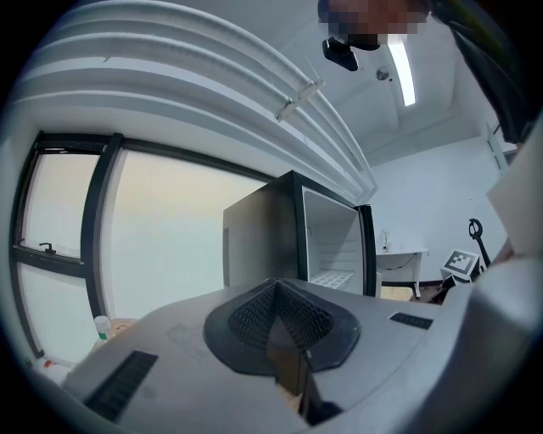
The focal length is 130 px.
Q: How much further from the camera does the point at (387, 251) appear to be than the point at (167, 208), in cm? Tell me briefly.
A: 115.8 cm more distance.
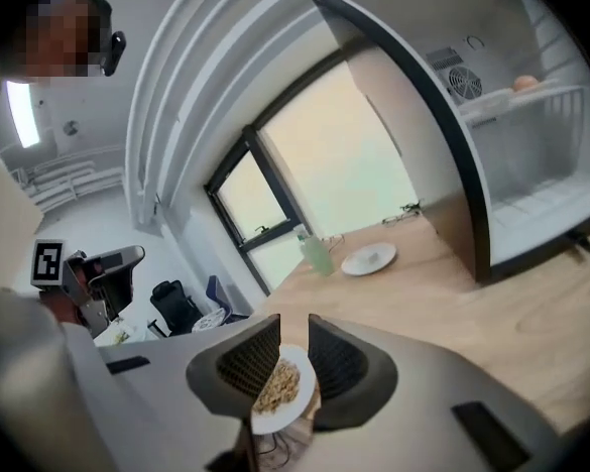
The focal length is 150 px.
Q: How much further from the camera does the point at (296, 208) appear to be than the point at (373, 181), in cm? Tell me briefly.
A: 30.3 cm more distance.
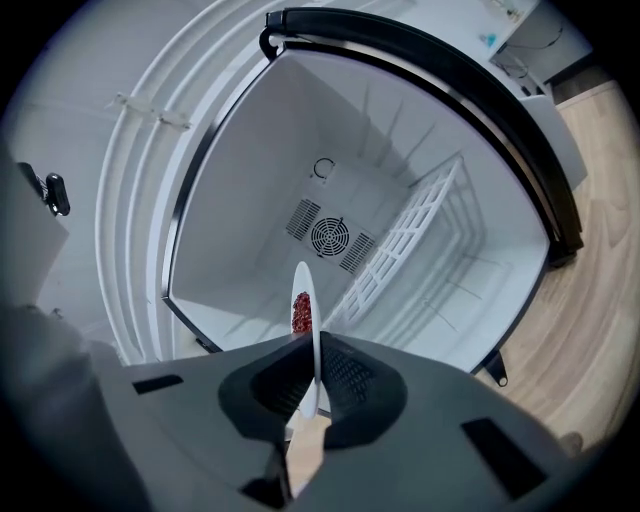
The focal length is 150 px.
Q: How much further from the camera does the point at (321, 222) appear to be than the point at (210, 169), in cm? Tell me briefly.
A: 18.6 cm more distance.
